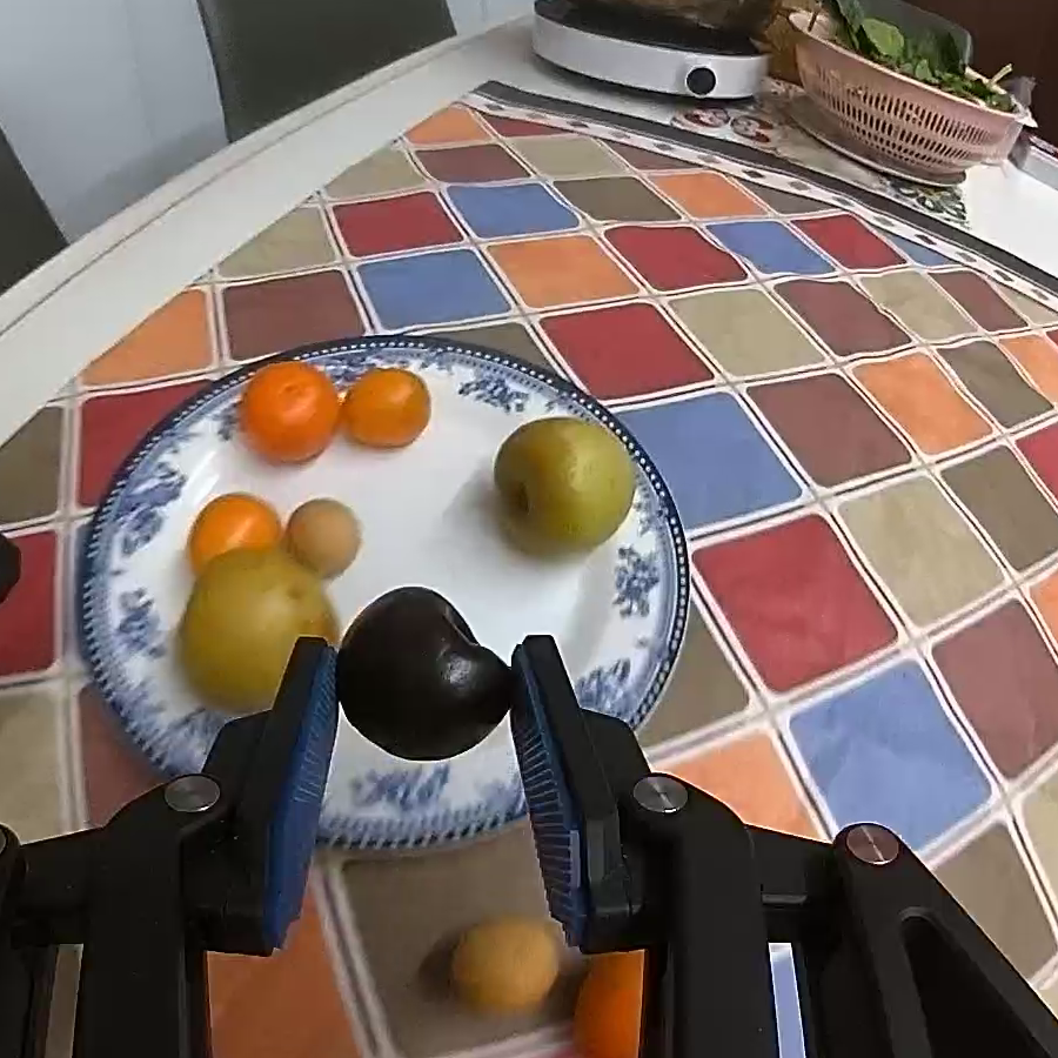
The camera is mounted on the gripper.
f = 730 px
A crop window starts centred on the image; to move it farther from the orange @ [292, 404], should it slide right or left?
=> Right
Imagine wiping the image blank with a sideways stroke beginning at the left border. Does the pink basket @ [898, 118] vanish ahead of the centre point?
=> No
